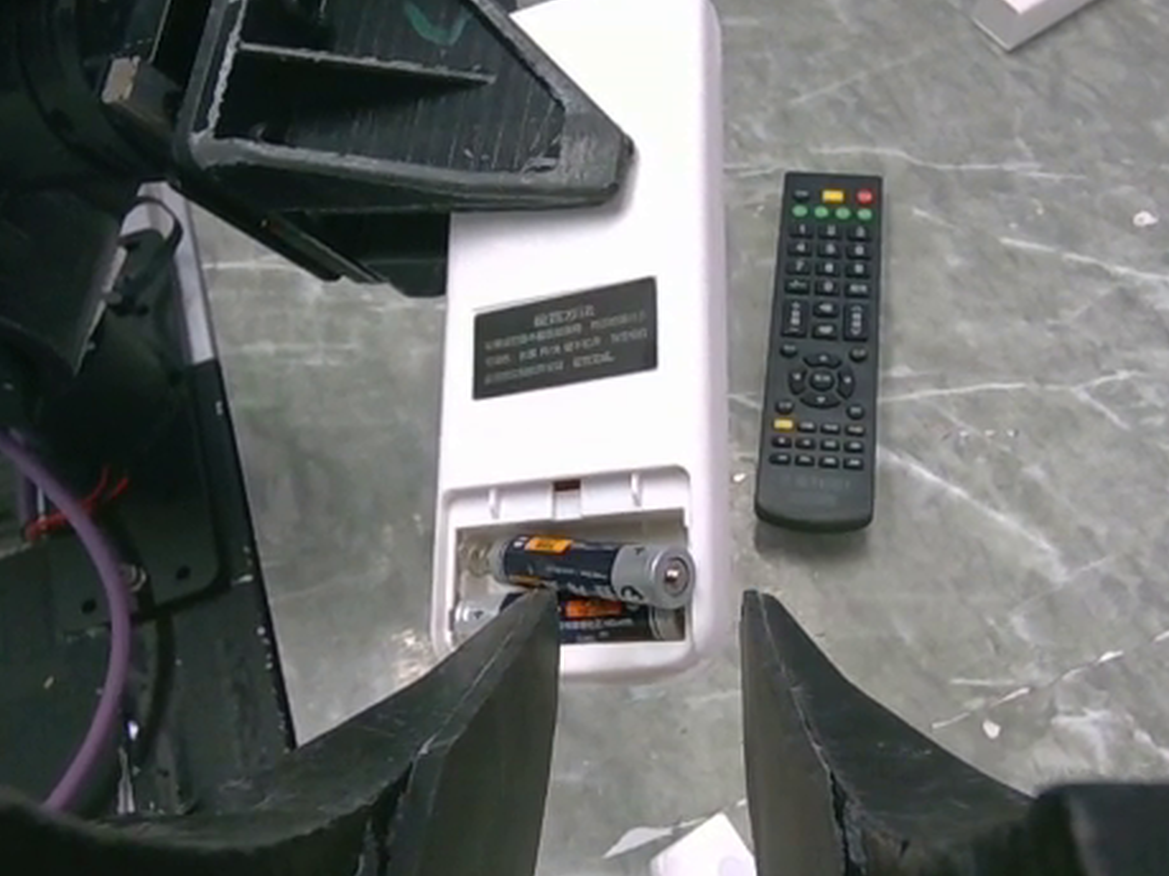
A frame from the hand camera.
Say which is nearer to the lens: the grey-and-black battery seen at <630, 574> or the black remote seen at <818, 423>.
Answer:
grey-and-black battery
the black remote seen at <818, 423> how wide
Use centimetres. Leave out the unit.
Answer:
4.5
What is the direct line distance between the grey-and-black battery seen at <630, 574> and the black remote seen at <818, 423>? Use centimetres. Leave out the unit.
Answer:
26.1
